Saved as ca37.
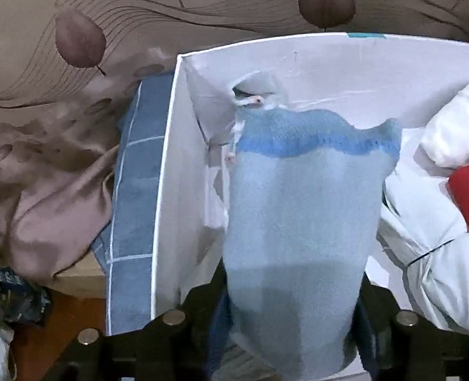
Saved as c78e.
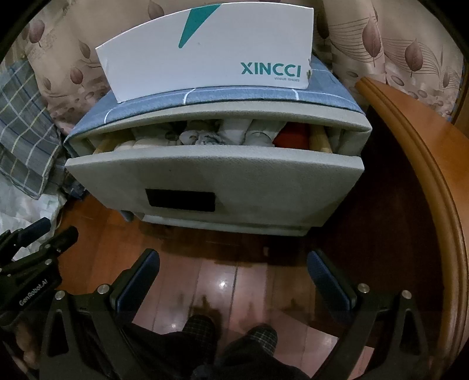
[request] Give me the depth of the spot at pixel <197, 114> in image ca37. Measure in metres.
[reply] 0.243 metres
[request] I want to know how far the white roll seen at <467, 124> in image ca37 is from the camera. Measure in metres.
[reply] 0.189 metres
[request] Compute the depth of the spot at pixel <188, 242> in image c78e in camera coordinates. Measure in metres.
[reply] 0.536 metres
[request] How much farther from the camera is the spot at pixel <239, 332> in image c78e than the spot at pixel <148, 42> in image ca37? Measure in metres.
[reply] 0.071 metres
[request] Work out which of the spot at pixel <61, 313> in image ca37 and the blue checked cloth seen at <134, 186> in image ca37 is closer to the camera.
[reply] the blue checked cloth seen at <134, 186> in image ca37
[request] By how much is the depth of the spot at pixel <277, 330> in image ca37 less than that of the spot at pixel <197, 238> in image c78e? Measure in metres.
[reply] 0.451 metres
